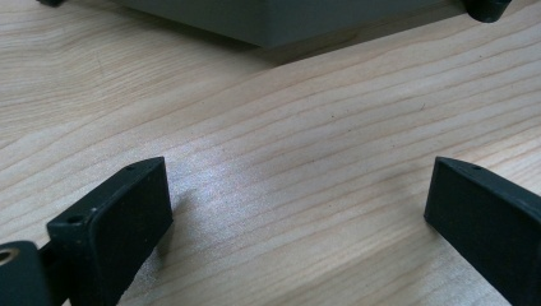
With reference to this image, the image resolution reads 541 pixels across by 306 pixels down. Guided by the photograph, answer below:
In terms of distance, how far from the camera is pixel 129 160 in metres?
0.13

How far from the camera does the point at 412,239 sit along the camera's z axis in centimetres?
13.7

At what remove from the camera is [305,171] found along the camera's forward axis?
0.478ft

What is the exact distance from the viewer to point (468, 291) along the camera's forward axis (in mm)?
120

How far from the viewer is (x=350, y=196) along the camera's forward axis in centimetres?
14.3

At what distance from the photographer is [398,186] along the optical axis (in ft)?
0.47

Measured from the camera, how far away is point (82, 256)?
2.36 inches
